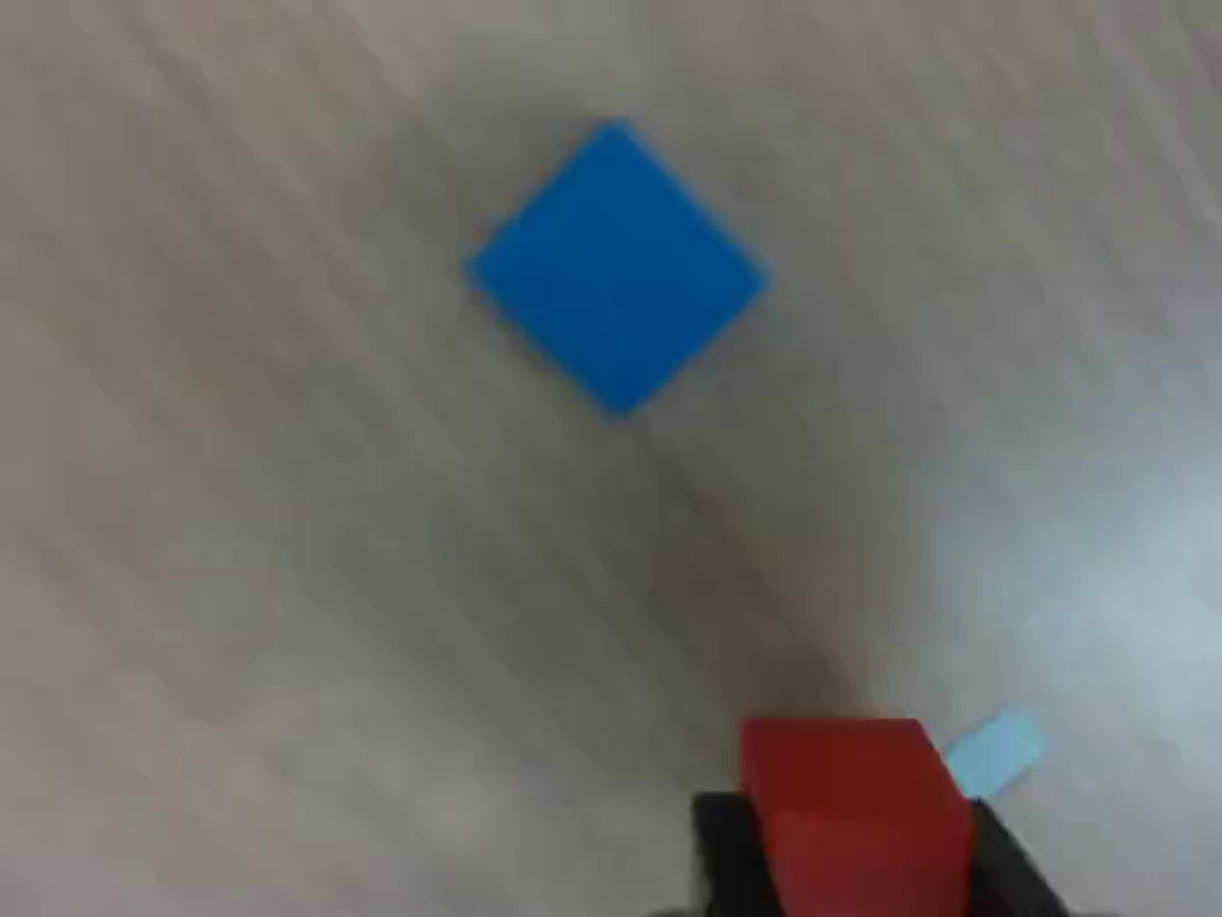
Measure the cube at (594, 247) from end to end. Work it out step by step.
Physical span ≈ 2.7 cm
Endpoints: (538, 191), (698, 350)
Span in the image = √((698 - 538)² + (350 - 191)²) = 226 px
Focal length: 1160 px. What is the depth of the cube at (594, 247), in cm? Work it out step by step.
Distance from the camera = focal length · physical span / span in the image = 1160 · 2.7 / 226 = 13.9 cm
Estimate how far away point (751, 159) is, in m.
0.157
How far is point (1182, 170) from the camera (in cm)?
15.8
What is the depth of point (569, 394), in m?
0.166
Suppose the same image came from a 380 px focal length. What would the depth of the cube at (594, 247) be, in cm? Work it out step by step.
Distance from the camera = focal length · physical span / span in the image = 380 · 2.7 / 226 = 4.5 cm
